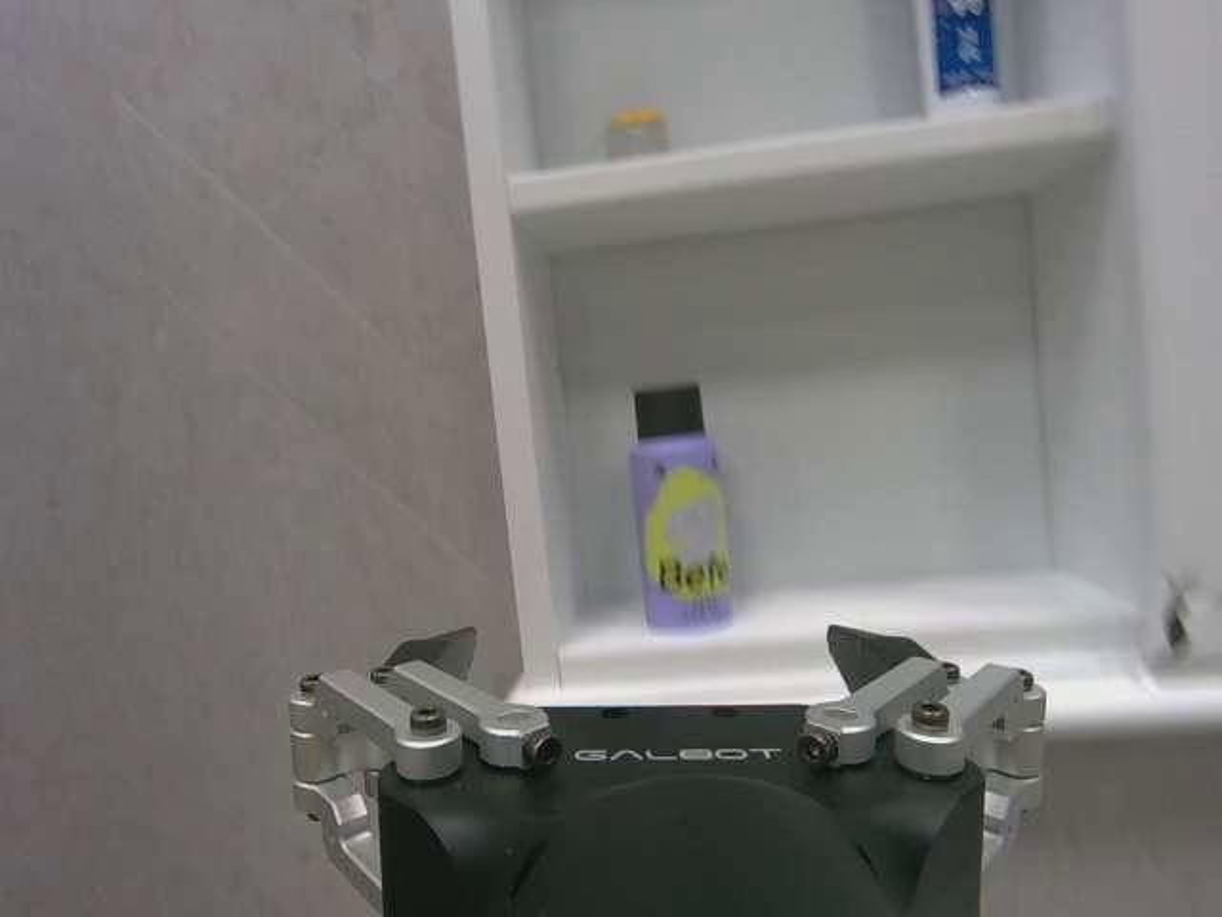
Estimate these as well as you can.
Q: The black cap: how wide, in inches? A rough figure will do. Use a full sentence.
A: The estimated width of the black cap is 1 inch.
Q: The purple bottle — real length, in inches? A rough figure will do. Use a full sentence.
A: Taking its longest dimension, the purple bottle measures about 5 inches.
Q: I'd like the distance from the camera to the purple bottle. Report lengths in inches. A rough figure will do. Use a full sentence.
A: The purple bottle appears at a camera distance of 15 inches.
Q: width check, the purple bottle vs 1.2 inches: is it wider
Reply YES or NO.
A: YES
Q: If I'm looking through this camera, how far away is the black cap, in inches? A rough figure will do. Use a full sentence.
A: The image puts the black cap at a depth of 16 inches.
